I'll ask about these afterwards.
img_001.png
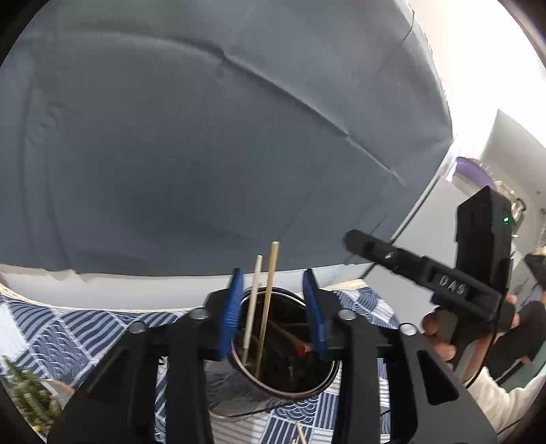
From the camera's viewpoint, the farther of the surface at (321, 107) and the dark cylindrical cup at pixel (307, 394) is the surface at (321, 107).
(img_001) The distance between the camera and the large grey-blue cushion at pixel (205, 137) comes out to 19.0 cm.
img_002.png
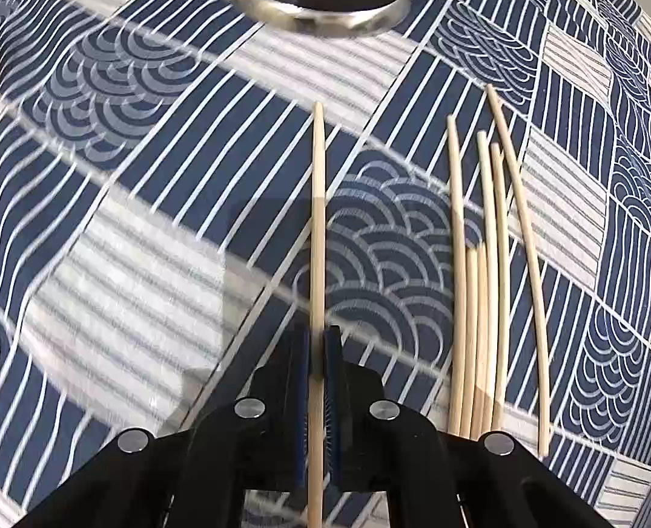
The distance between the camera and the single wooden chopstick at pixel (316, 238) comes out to 13.7 cm.
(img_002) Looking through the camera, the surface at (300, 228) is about 13.7 cm away.
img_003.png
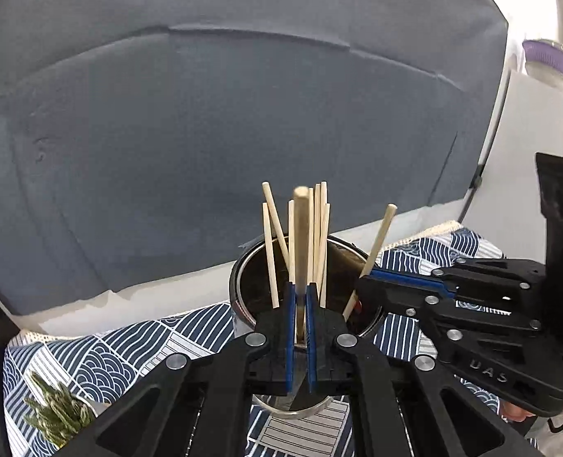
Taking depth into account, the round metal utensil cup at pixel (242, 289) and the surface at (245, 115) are 18.3 cm apart.
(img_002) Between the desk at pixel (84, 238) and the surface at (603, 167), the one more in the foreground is the desk at pixel (84, 238).
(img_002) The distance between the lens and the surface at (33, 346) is 10.6 cm.
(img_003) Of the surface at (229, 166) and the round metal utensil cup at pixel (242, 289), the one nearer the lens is the round metal utensil cup at pixel (242, 289).
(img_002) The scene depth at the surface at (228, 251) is 13.0 cm.
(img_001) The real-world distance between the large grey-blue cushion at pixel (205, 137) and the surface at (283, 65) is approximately 11.1 cm.
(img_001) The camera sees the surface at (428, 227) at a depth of 67.5 cm.
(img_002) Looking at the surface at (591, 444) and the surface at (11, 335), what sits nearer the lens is the surface at (11, 335).
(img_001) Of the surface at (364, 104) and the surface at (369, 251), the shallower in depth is the surface at (369, 251).
